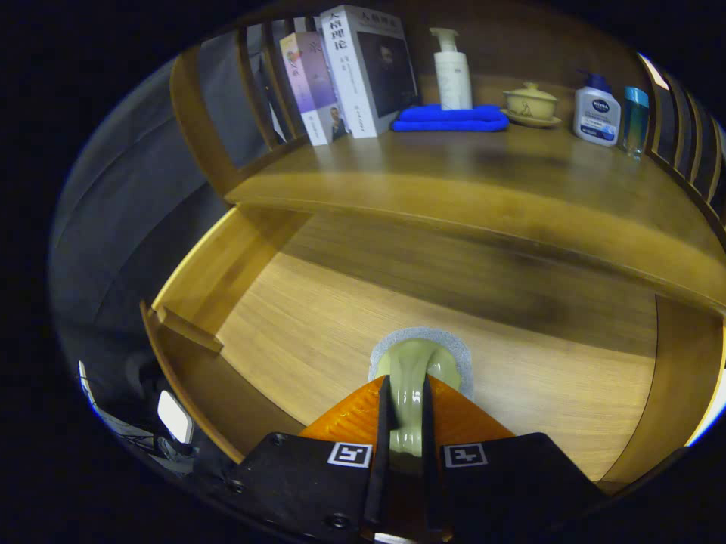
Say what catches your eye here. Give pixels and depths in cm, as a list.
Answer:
- countertop [497,189]: 13.2 cm
- pale green cup [414,378]: 12.3 cm
- open drawer [299,325]: 25.0 cm

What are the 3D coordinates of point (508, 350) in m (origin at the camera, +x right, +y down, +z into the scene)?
(0.113, 0.073, 0.163)

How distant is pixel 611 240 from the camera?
0.266 feet

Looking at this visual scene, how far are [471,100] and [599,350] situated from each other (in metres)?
0.363

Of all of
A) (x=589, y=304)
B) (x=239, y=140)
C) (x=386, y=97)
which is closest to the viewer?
(x=589, y=304)

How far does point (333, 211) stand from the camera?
0.171 meters

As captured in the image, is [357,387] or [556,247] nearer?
[556,247]

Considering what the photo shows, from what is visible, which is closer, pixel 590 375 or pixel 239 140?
pixel 590 375

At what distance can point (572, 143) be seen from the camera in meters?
0.168

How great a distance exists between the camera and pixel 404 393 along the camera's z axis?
4.58 inches

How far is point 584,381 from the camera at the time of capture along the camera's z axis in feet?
0.383

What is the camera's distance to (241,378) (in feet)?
0.738

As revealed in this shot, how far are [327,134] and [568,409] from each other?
0.430 metres

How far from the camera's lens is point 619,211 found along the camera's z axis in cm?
9.0

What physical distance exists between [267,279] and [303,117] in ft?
0.828

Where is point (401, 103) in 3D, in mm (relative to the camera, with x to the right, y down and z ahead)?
(38, -276, 272)

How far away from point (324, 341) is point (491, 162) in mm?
234

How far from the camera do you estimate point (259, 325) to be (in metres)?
0.269
